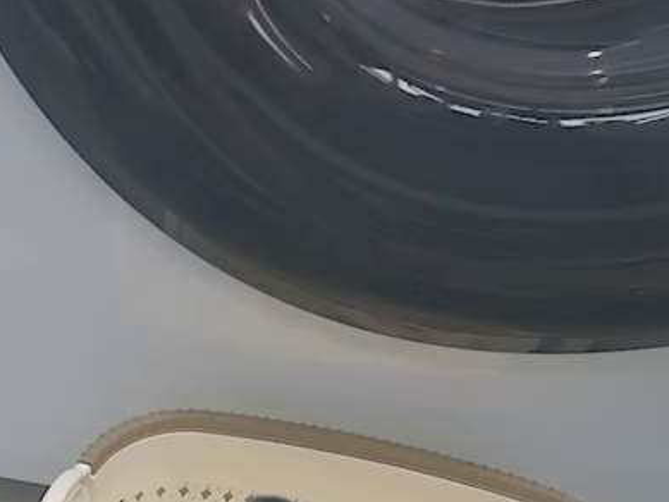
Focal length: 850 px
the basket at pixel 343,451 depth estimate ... 43.5 centimetres.
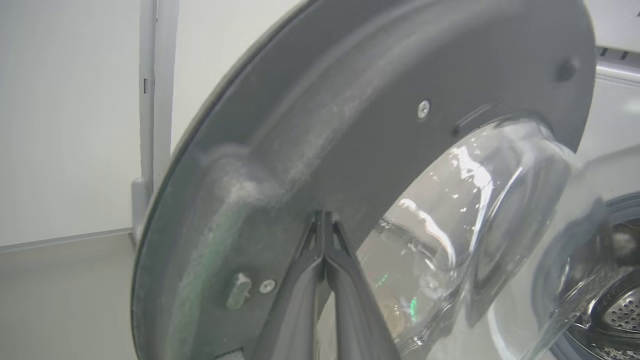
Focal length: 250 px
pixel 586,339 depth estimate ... 32.0 centimetres.
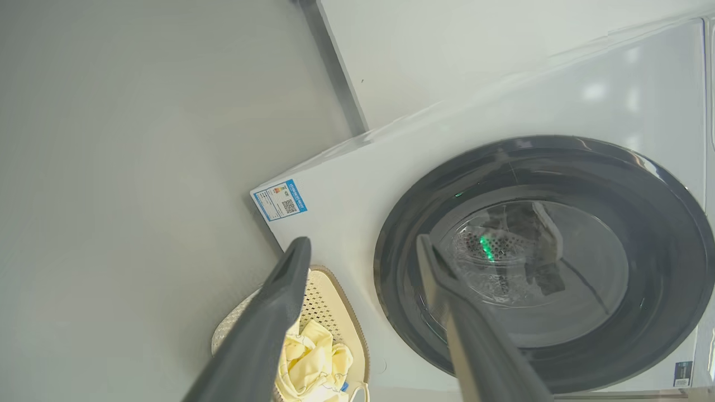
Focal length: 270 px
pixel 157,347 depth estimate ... 37.1 centimetres.
